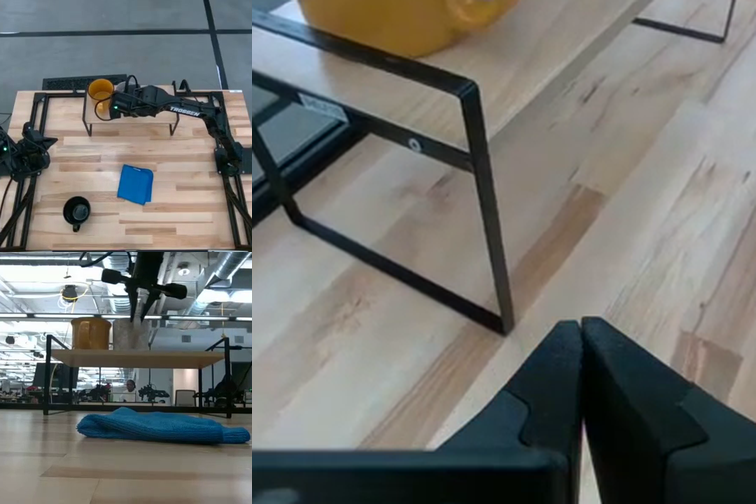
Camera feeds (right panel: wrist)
<question>Tell me how far into the scene pixel (252, 474) sits, measured from the camera. Answer in a sentence.</question>
<answer>Looking through the camera, pixel (252, 474) is about 0.04 m away.</answer>
<question>How far back from the lens is pixel (393, 445)? Answer in a sentence.</question>
<answer>Relative to the camera, pixel (393, 445) sits at a depth of 0.31 m.</answer>
<question>is pixel (696, 153) more distant from the lens than the shelf at (539, 63)
Answer yes or no.</question>
<answer>yes</answer>
